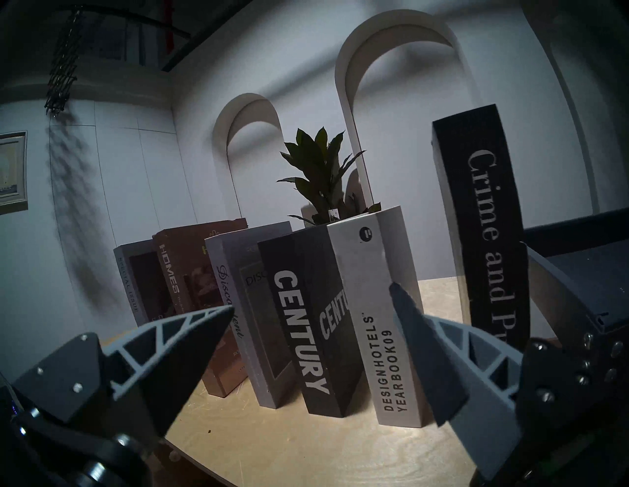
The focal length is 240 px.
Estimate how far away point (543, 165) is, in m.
1.034
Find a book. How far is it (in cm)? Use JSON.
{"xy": [234, 254], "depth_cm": 29.4}
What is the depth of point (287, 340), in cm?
27.1
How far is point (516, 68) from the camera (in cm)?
97.8
